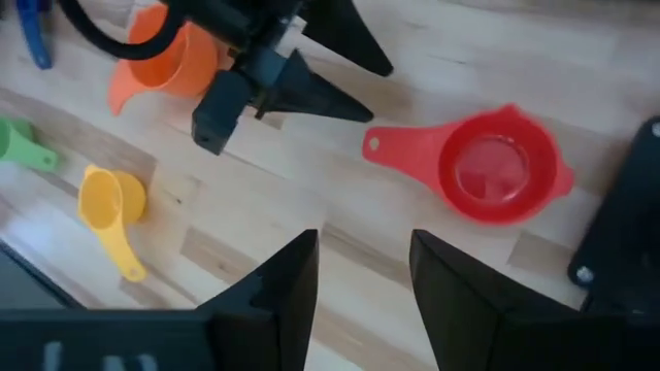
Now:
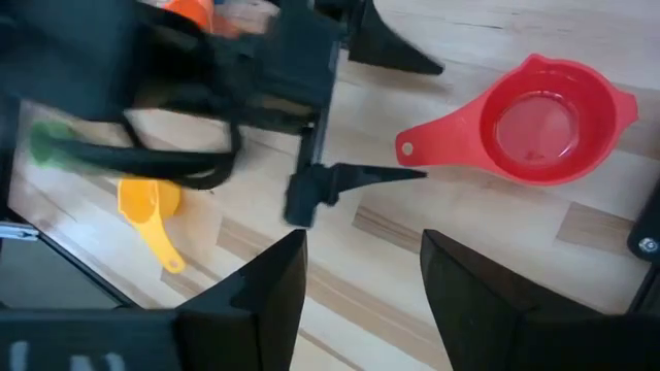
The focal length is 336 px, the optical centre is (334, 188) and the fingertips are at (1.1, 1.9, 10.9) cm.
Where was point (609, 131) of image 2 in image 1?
[550, 186]
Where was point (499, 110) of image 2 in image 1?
[462, 142]
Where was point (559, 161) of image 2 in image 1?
[506, 203]
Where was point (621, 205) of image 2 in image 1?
[565, 236]
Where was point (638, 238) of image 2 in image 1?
[577, 267]
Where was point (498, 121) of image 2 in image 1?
[459, 151]
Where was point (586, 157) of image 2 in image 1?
[528, 204]
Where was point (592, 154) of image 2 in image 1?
[533, 202]
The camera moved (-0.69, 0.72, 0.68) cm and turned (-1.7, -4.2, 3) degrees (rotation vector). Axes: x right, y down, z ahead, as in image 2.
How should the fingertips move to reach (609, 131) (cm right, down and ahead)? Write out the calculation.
In image 1: (550, 186)
Lens distortion: too large to triangulate
Depth by eye ≈ 19.2 cm
Right of the camera ≈ 15.9 cm
Down from the camera ≈ -3.3 cm
Offset = (right, down, depth) - fingertips = (15.9, -3.3, 19.2) - (1.1, 1.9, 10.9) = (14.8, -5.2, 8.3) cm
Would the fingertips close on that exact spot? no
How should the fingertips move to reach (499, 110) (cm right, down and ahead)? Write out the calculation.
In image 1: (462, 142)
Lens distortion: small, but the shift is too small to rely on once the turn is undone
Depth by eye ≈ 24.4 cm
Right of the camera = (x - centre x) × depth / focal length = (499 - 334) × 24.4 / 336 = 12.0 cm
Down from the camera = (y - centre y) × depth / focal length = (110 - 188) × 24.4 / 336 = -5.7 cm
Offset = (right, down, depth) - fingertips = (12.0, -5.7, 24.4) - (1.1, 1.9, 10.9) = (10.9, -7.6, 13.5) cm
Would the fingertips close on that exact spot? no
